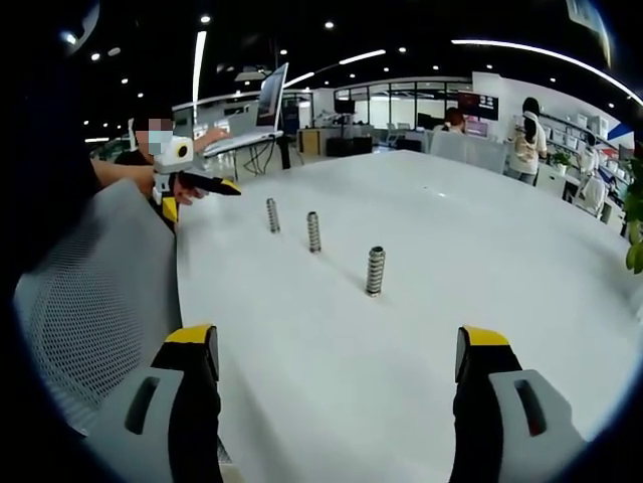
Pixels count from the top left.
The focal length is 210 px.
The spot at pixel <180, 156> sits 0.281 m from the camera.
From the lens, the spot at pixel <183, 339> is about 0.066 m away.
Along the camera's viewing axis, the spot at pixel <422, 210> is 0.410 m out.
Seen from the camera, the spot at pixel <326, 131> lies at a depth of 4.852 m.
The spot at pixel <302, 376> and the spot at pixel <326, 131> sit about 5.462 m from each other.
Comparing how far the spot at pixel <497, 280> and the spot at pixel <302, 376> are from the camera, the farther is the spot at pixel <497, 280>.
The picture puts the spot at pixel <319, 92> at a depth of 5.074 m.
